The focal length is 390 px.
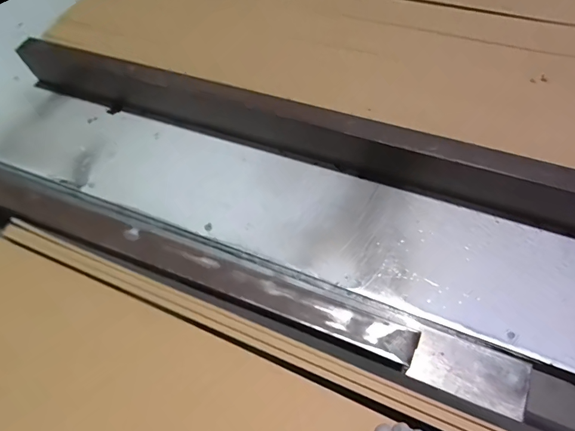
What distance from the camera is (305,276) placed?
538 millimetres

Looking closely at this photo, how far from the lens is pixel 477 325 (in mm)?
479

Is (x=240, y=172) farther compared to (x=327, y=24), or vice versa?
(x=327, y=24)

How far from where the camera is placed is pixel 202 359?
2.072ft

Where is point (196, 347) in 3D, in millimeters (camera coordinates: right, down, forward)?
(-144, 212, 636)

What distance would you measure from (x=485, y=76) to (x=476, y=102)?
48 mm

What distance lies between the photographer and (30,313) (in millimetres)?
546

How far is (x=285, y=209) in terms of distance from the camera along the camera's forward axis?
59.0 cm

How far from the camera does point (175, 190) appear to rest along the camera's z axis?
2.086 feet

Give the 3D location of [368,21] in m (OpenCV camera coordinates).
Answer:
(0.140, -0.332, 0.665)

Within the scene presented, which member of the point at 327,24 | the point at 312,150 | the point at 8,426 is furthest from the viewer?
the point at 327,24

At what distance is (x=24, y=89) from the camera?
83.6cm

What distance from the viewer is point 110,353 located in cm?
58.3

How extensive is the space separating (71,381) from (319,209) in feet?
1.349

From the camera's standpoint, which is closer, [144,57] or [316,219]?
[316,219]

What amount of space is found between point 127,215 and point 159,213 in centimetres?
5.1

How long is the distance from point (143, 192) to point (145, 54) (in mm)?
239

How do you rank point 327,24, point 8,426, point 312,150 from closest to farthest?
point 8,426 < point 312,150 < point 327,24

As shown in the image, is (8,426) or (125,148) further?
(125,148)

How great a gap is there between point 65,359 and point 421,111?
2.306ft

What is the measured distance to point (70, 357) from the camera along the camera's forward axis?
553 mm

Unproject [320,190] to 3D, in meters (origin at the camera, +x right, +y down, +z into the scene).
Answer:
(0.052, -0.039, 0.596)

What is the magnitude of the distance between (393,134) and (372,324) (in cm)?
27.0
